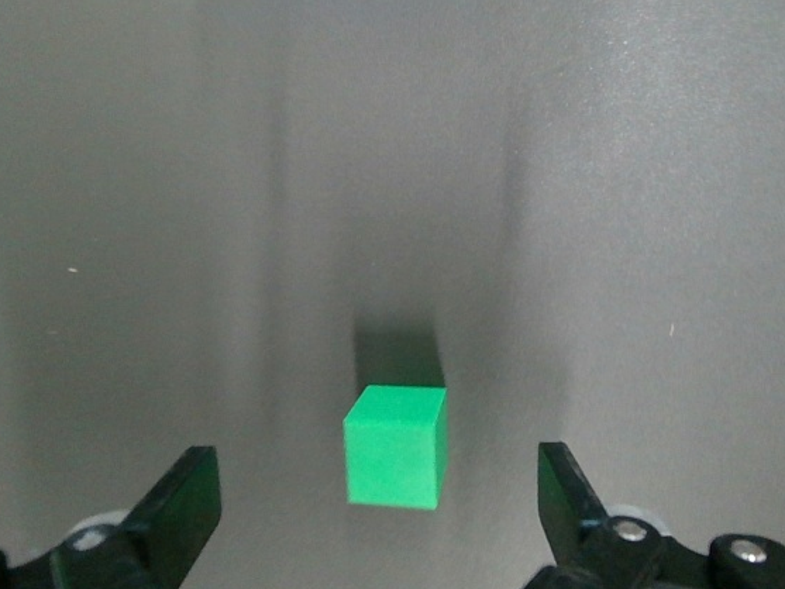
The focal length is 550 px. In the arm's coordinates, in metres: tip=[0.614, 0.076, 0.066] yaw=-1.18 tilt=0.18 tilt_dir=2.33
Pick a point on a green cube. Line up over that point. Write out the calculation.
Green cube: at (398, 447)
Going straight down, the gripper lands at: (401, 431)
Error right in the picture ≈ -0.002 m
Error up in the picture ≈ -0.007 m
Picture right, in the arm's axes = (cos(yaw), sin(yaw)) = (cos(-1.18), sin(-1.18)) = (0.381, -0.925)
Picture up, in the arm's axes = (-sin(yaw), cos(yaw)) = (0.925, 0.381)
Move = error right × picture right + error up × picture up = -0.002 × (0.381, -0.925) + (-0.007) × (0.925, 0.381) = (-0.007, -0.001) m
Target = tip + move = (0.614, 0.076) + (-0.007, -0.001) = (0.607, 0.075) m
Length of the move = √((-0.007)² + (-0.001)²) = 0.007 m
Lined up to begin with (within 0.02 m)? 0.007 < 0.02, so yes
